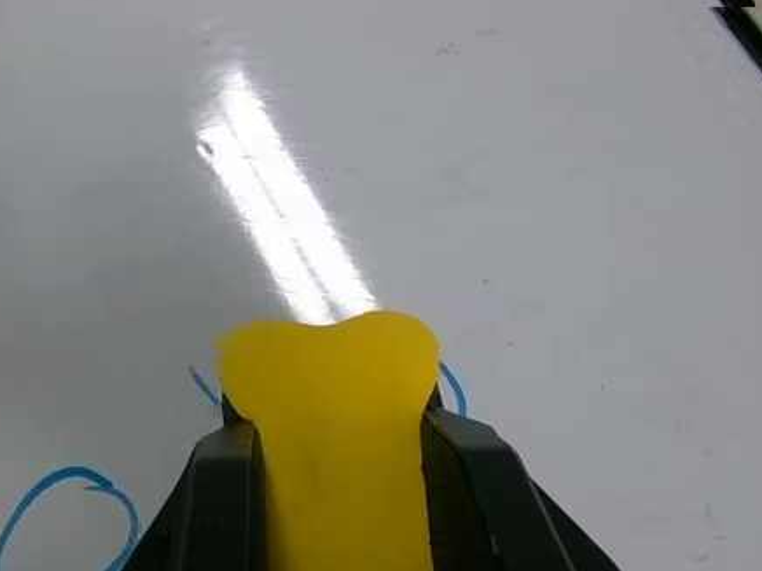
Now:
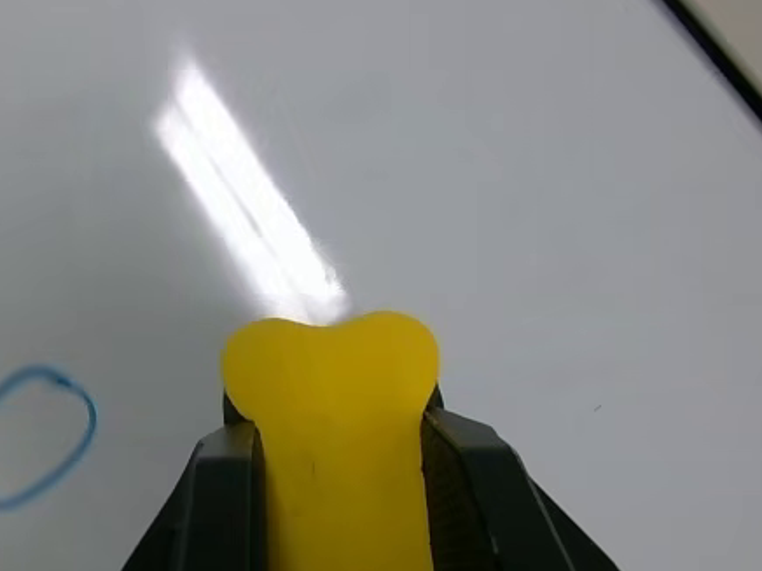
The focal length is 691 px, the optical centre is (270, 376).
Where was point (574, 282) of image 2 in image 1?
[670, 379]
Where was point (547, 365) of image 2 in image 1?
[637, 472]
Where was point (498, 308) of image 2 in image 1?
[584, 403]
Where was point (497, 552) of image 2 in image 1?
on the gripper
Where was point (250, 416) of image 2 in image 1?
on the gripper
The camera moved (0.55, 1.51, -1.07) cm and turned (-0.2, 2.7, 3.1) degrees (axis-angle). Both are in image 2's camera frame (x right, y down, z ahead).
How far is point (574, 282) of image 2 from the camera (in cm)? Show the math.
Same point in image 1: (670, 379)
Lens distortion: small
Corrected for the turn = (670, 379) rotated by (0.2, -2.7, -3.1) degrees = (627, 356)
Shift in y = 356 − 282 = 74 px
Pixels from centre = 356 − 376 = -20 px
Depth = (focal length × move down − pixels from centre × move ahead) ÷ shift = (691 × 1.51 − (-20) × (-1.07)) ÷ 74 = (1043.41 − 21.4) ÷ 74 = 1022.01 ÷ 74 = 13.8 cm
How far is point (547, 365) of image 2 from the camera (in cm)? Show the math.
Same point in image 1: (637, 472)
Lens distortion: small
Corrected for the turn = (637, 472) rotated by (0.2, -2.7, -3.1) degrees = (601, 449)
Shift in y = 449 − 365 = 84 px
Pixels from centre = 449 − 376 = 73 px
Depth = (focal length × move down − pixels from centre × move ahead) ÷ shift = (691 × 1.51 − 73 × (-1.07)) ÷ 84 = (1043.41 − (-78.11)) ÷ 84 = 1121.52 ÷ 84 = 13.4 cm
